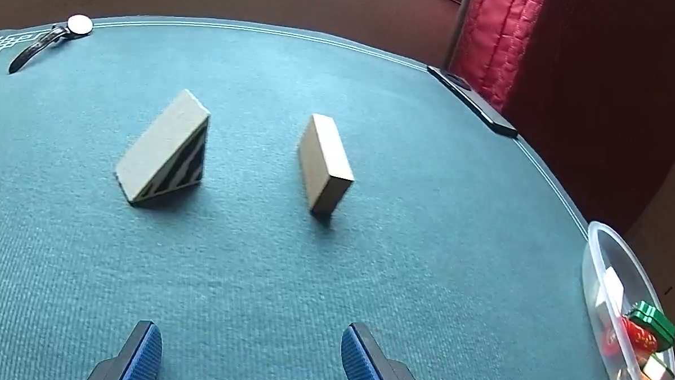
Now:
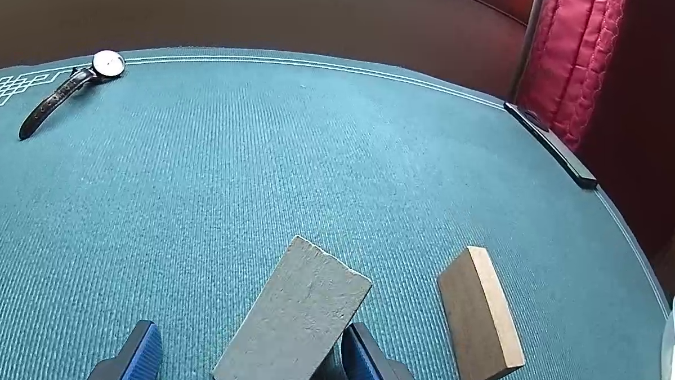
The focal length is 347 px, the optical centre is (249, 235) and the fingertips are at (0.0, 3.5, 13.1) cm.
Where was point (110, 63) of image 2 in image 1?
[81, 24]
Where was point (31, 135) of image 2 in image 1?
[19, 69]
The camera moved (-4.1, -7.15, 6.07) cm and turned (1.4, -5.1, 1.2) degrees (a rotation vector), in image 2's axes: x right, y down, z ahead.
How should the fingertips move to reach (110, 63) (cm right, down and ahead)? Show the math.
In image 1: (81, 24)
Lens distortion: too large to triangulate
Estimated depth ~ 26.4 cm
Right of the camera ~ -12.3 cm
Down from the camera ~ -15.2 cm
From the fingertips = (right, down, depth) - fingertips = (-12.3, -15.2, 26.4) - (0.0, 3.5, 13.1) = (-12.3, -18.7, 13.3) cm
Between the fingers? no
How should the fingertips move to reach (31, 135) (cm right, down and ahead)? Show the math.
In image 1: (19, 69)
Lens distortion: too large to triangulate
Estimated depth ~ 20.9 cm
Right of the camera ~ -15.8 cm
Down from the camera ~ -7.3 cm
From the fingertips = (right, down, depth) - fingertips = (-15.8, -7.3, 20.9) - (0.0, 3.5, 13.1) = (-15.8, -10.8, 7.8) cm
Between the fingers? no
